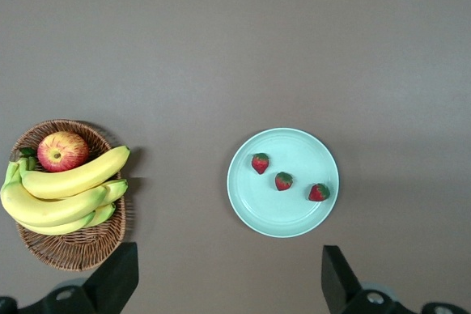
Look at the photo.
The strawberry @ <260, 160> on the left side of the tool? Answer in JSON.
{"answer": false}
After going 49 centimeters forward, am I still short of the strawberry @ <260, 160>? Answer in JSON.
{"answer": false}
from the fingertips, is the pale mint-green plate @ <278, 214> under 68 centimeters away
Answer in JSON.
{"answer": true}
